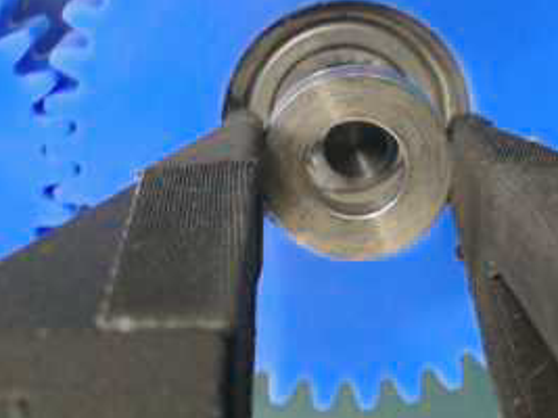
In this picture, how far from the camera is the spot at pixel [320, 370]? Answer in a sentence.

Relative to the camera, the spot at pixel [320, 370] sits at a depth of 199 millimetres.

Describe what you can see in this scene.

Two dark gripper fingers with ridged patches are on either side of a shiny, round metal part that has a wider rim and a hole in its face. Behind it is a bright blue area, with tooth-shaped edges at the upper left and along the bottom.

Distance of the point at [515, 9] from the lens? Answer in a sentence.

The photo places the point at [515, 9] at a depth of 181 millimetres.

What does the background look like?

It is mostly bright blue, with a grey-green area along the bottom.

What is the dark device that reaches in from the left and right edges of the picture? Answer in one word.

Gripper

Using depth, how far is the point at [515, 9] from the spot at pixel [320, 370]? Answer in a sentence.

The vector from the point at [515, 9] to the spot at pixel [320, 370] has a length of 59 millimetres.

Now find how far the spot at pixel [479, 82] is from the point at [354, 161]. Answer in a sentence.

Measured point to point, the point at [354, 161] and the spot at pixel [479, 82] are 25 millimetres apart.

